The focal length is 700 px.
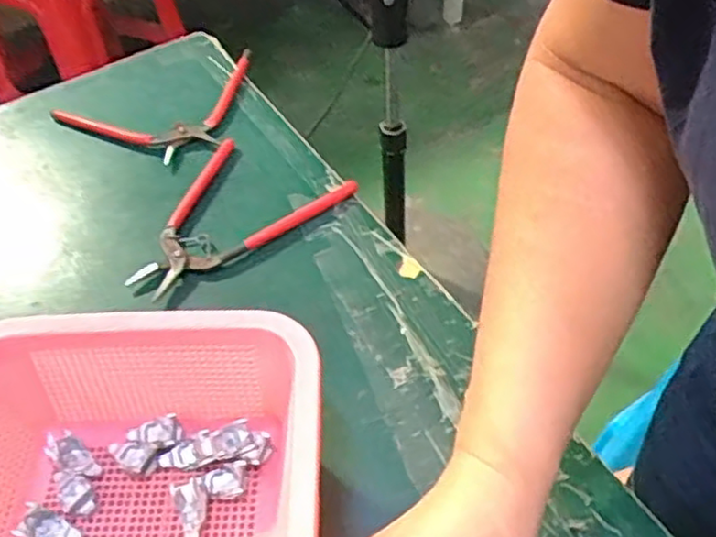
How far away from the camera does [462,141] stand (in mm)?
1652

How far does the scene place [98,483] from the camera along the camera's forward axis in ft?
1.247

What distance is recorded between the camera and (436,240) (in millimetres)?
1451

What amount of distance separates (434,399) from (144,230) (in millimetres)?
239

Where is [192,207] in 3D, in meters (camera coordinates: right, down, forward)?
(-0.117, -0.043, 0.499)

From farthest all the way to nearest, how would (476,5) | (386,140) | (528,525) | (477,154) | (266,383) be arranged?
(476,5)
(477,154)
(386,140)
(266,383)
(528,525)

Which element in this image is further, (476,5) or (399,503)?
(476,5)

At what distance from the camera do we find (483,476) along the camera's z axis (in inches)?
11.82

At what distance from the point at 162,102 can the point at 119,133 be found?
51 millimetres

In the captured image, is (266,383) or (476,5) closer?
(266,383)

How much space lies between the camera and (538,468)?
30.3 cm

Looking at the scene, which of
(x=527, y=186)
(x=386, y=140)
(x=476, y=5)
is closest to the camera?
(x=527, y=186)

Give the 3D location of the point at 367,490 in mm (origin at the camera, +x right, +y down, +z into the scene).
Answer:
(5, 120, 382)

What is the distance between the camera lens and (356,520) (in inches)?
14.73

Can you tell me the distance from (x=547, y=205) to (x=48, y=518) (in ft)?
0.973

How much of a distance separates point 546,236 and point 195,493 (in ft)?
0.709

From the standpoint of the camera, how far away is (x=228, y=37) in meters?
1.587

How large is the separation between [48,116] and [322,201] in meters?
0.246

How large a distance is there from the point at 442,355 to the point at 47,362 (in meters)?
0.224

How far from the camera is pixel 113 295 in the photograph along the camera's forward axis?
1.526ft

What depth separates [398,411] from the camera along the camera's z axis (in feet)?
1.335

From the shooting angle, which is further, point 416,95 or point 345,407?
point 416,95

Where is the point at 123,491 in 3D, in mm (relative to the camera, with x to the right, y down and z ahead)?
(-126, 120, 379)
